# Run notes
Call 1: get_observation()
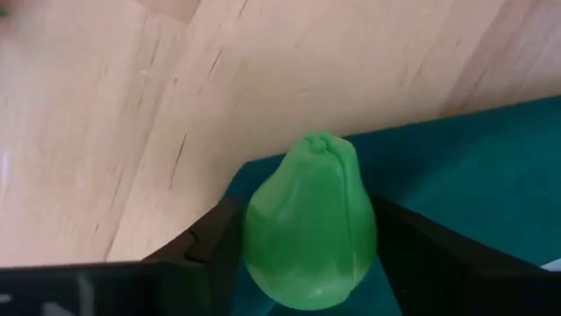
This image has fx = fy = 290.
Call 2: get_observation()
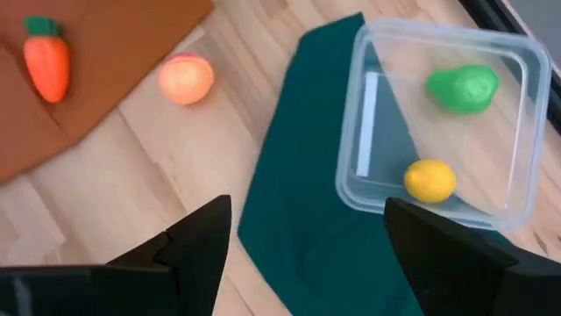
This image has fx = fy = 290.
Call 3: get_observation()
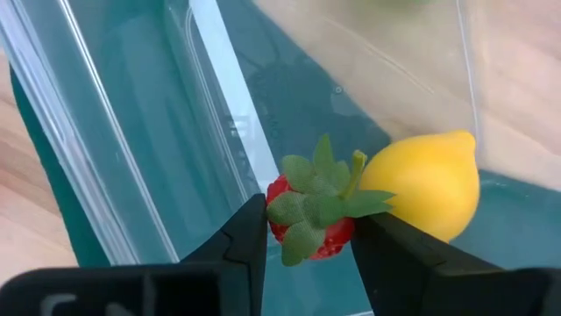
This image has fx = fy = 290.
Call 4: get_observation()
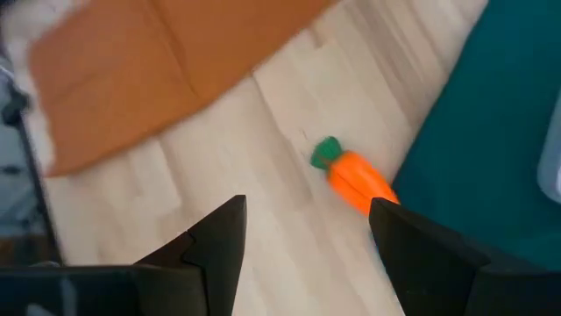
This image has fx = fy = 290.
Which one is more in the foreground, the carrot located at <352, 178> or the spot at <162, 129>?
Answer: The carrot located at <352, 178>
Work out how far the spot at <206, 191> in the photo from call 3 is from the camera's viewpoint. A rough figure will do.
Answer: 6 inches
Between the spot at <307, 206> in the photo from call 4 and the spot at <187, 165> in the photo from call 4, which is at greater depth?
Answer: The spot at <187, 165> in the photo from call 4
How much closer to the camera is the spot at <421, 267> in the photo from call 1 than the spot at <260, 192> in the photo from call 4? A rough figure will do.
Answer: 9 inches
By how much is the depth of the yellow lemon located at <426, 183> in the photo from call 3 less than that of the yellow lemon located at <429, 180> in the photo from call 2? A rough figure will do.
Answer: 7 inches
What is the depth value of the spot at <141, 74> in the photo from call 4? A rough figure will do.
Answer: 14 inches
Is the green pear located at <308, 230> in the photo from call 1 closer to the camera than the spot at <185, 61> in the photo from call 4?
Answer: Yes
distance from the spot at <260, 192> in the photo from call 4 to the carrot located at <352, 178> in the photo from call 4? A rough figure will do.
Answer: 4 inches
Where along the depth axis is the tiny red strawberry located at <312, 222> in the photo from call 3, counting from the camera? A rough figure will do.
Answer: 3 inches
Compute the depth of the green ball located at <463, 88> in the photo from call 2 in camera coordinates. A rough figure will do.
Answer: 11 inches
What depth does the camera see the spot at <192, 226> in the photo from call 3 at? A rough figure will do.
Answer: 6 inches
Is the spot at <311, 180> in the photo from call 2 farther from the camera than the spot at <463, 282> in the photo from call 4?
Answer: Yes
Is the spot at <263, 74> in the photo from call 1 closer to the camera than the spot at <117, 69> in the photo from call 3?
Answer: Yes
